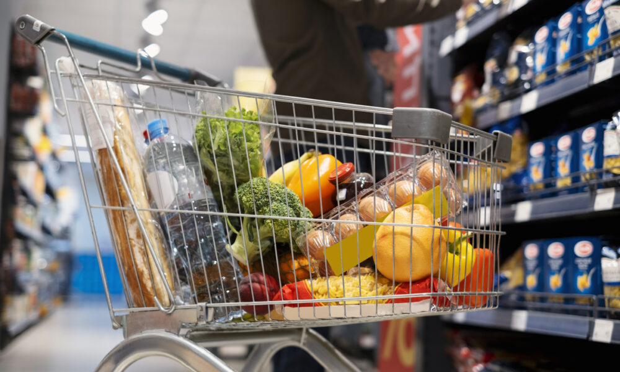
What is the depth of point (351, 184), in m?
1.028
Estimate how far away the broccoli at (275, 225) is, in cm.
94.5
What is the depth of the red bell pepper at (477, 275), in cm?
99.4
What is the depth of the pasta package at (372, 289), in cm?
89.8
